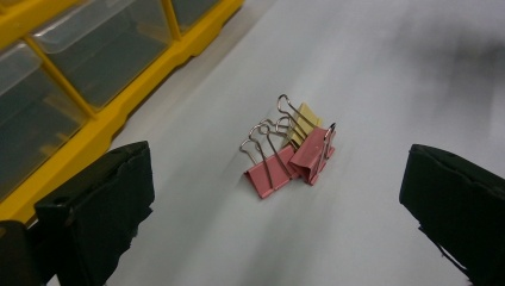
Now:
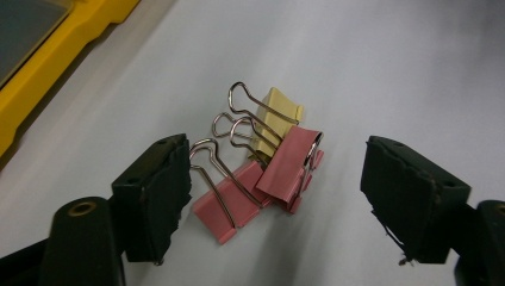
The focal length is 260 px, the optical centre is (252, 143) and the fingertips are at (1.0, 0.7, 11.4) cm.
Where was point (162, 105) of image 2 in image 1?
[223, 110]
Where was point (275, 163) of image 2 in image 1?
[303, 147]
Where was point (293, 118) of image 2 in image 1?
[315, 125]
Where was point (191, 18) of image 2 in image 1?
[246, 56]
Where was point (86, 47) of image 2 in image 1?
[171, 69]
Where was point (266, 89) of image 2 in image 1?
[298, 103]
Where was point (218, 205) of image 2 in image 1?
[264, 171]
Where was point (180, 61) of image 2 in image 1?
[237, 83]
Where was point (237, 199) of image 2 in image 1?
[276, 170]
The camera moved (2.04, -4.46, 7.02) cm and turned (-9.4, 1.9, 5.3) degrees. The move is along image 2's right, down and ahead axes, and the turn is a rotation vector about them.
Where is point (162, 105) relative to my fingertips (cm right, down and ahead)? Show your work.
Match in image 1: (223, 110)
Lens distortion: small
With the camera's turn undone = (223, 110) rotated by (9.4, -1.9, -5.3) degrees = (208, 69)
Shift in x = 208 − 162 = 46 px
Pixels from centre = 208 − 252 = -44 px
Depth = (focal length × move right − pixels from centre × move ahead) / shift = (260 × 2.04 − (-44) × 7.02) / 46 = (530.4 − (-308.88)) / 46 = 839.28 / 46 = 18.2 cm
Right of the camera = (x − centre x) × depth / focal length = (162 − 252) × 18.2 / 260 = -6.3 cm
Down from the camera = (y − centre y) × depth / focal length = (105 − 143) × 18.2 / 260 = -2.7 cm
Offset = (right, down, depth) − fingertips = (-6.3, -2.7, 18.2) − (1.0, 0.7, 11.4) = (-7.3, -3.4, 6.8) cm
Between the fingers? no
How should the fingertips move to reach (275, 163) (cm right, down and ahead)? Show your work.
Match in image 1: (303, 147)
Lens distortion: small
With the camera's turn undone = (303, 147) rotated by (9.4, -1.9, -5.3) degrees = (293, 100)
Shift in y = 100 − 163 = -63 px
Pixels from centre = 100 − 143 = -43 px
Depth = (focal length × move down − pixels from centre × move ahead) / shift = (260 × (-4.46) − (-43) × 7.02) / (-63) = (-1159.6 − (-301.86)) / (-63) = -857.74 / (-63) = 13.6 cm
Right of the camera = (x − centre x) × depth / focal length = (275 − 252) × 13.6 / 260 = 1.2 cm
Down from the camera = (y − centre y) × depth / focal length = (163 − 143) × 13.6 / 260 = 1.0 cm
Offset = (right, down, depth) − fingertips = (1.2, 1.0, 13.6) − (1.0, 0.7, 11.4) = (0.2, 0.3, 2.2) cm
Between the fingers? no
